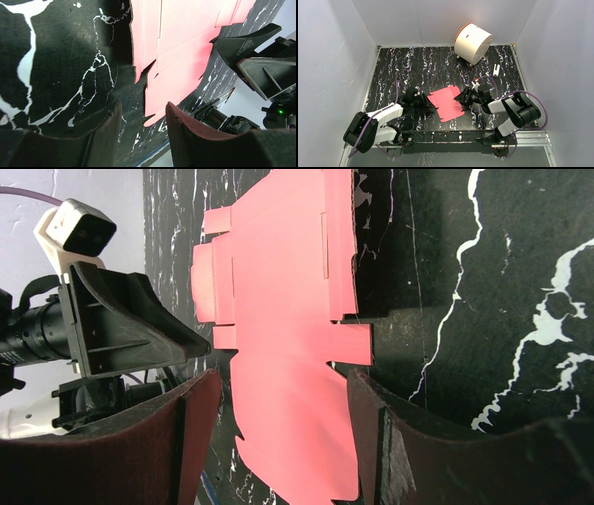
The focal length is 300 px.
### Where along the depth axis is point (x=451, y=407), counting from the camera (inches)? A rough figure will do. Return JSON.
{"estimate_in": 4}

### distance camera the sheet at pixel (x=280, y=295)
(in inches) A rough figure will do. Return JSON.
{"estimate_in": 8}

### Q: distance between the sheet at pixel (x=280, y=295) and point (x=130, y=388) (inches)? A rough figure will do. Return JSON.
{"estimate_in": 16}

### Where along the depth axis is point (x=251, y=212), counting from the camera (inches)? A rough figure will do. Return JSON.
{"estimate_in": 9}

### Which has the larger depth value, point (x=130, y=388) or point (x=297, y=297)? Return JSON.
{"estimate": "point (x=130, y=388)"}

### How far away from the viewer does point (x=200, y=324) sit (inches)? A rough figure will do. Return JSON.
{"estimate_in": 14}

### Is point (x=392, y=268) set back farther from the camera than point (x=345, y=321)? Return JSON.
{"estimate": false}

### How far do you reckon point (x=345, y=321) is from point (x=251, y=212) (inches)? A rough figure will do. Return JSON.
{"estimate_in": 5}

